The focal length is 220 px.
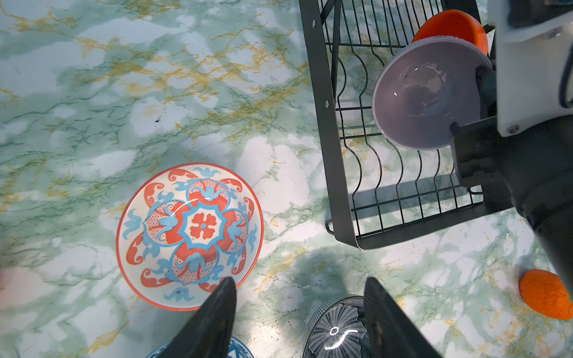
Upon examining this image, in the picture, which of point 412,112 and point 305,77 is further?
point 305,77

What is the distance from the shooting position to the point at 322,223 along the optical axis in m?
0.298

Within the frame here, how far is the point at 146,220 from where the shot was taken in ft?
0.712

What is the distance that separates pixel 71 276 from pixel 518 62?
1.279ft

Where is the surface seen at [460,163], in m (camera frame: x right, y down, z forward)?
(0.138, -0.011, 0.165)

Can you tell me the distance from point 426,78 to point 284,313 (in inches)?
12.31

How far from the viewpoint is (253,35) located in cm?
29.2

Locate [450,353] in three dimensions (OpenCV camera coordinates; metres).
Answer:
(0.248, 0.247, 0.332)

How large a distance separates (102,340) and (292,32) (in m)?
0.404

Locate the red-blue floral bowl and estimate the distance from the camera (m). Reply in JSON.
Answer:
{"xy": [190, 231], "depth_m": 0.251}

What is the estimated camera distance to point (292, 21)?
309 mm

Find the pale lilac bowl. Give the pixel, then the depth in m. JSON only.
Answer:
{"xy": [418, 94], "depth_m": 0.253}

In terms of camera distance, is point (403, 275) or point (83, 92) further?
point (403, 275)

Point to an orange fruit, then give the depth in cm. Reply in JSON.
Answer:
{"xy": [546, 299], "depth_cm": 34.5}

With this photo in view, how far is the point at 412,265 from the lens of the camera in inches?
12.93

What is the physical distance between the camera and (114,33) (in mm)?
250

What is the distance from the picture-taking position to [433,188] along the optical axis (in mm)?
351

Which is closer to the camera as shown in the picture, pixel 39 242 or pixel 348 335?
pixel 39 242

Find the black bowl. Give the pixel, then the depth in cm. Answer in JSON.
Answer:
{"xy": [336, 333], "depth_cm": 27.7}

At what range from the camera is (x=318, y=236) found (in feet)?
0.969

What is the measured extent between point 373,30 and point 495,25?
277 mm
